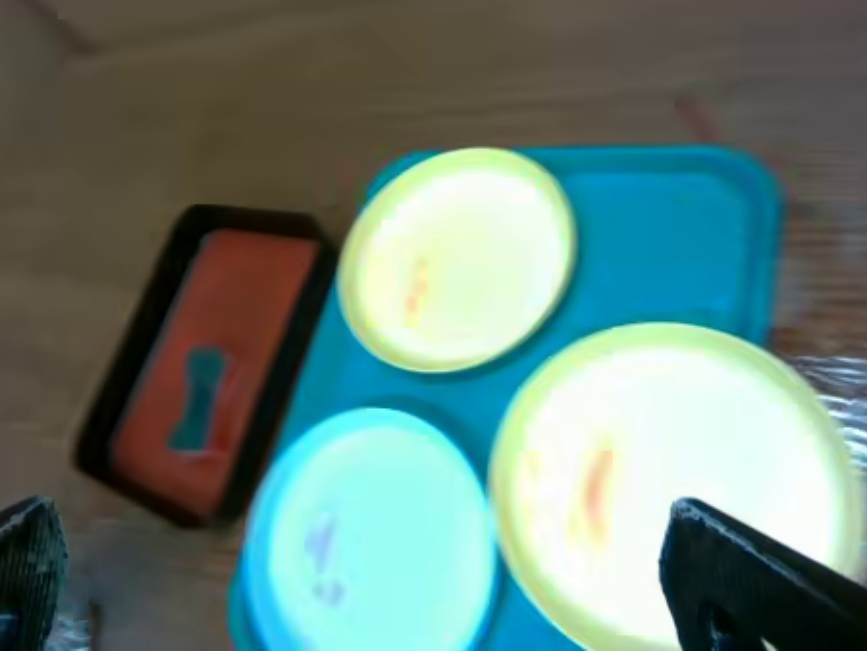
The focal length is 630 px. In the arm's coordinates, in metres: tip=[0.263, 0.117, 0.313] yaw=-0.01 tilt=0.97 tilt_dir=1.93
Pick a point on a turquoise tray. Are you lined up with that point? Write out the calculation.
Turquoise tray: pixel (677, 207)
Where the gripper would land if lowered vertically: (623, 582)
Error right in the image ≈ 0.072 m
Error up in the image ≈ 0.226 m
Image right, in the arm's axes = (cos(yaw), sin(yaw)) = (cos(-0.01), sin(-0.01)) = (1.000, -0.010)
Image up, in the arm's axes = (-sin(yaw), cos(yaw)) = (0.010, 1.000)
Move = error right · image right + error up · image up = 0.072 · (1.000, -0.010) + 0.226 · (0.010, 1.000) = (0.074, 0.225) m
Target = tip + move = (0.263, 0.117) + (0.074, 0.225) = (0.337, 0.342) m
Length of the move = √(0.074² + 0.225²) = 0.237 m
Lined up (within 0.02 m)? 0.237 ≥ 0.02, so no
